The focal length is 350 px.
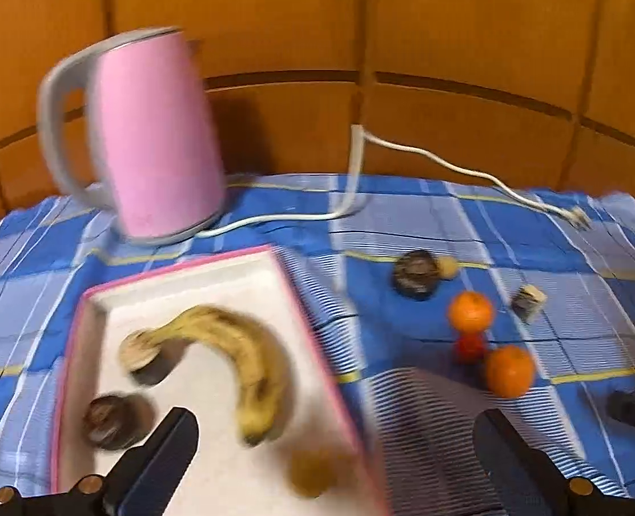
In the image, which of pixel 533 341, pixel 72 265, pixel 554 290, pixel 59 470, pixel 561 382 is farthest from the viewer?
pixel 72 265

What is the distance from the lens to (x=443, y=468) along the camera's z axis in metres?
0.174

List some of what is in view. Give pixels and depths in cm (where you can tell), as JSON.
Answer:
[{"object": "spotted yellow banana", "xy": [246, 363], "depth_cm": 21.2}, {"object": "grey handle", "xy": [52, 119]}, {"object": "small blurred yellowish-brown fruit", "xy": [312, 471], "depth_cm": 16.0}, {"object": "dark round fruit", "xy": [109, 420], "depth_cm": 17.7}]

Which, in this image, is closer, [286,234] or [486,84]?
[286,234]

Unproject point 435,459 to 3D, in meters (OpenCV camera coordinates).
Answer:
(0.071, 0.120, 0.177)

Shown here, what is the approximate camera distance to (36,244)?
0.416 metres

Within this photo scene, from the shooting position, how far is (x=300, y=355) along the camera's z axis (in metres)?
0.248

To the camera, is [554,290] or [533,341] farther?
[554,290]

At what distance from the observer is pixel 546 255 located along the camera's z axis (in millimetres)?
373

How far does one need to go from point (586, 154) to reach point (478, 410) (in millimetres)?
567

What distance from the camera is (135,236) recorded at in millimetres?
368

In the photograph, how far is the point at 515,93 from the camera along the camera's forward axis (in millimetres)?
447

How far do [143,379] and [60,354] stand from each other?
93mm

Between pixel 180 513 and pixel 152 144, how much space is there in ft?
1.050

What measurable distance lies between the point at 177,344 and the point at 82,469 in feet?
0.412

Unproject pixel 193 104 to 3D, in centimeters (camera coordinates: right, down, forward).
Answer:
(-13.0, -16.5, 32.9)

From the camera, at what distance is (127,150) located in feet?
1.011

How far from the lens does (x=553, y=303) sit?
1.006ft
